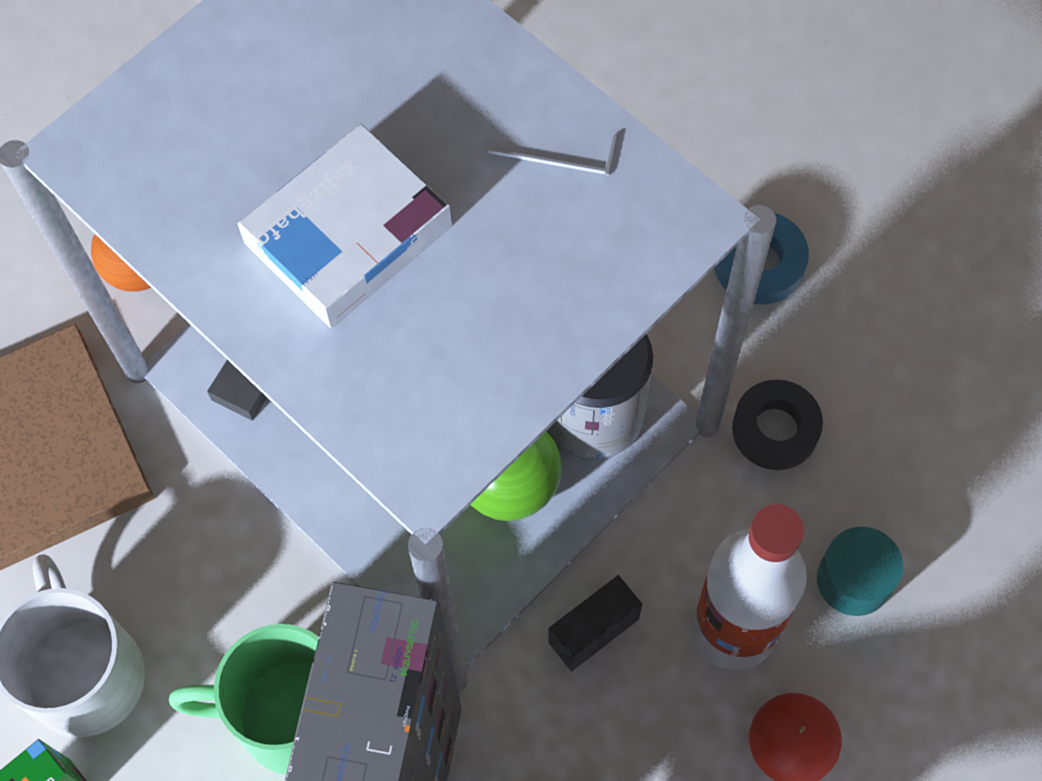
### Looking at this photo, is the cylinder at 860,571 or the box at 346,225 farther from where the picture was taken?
The cylinder.

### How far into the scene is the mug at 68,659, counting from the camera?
Approx. 1169 mm.

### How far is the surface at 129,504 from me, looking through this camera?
Approx. 1204 mm.

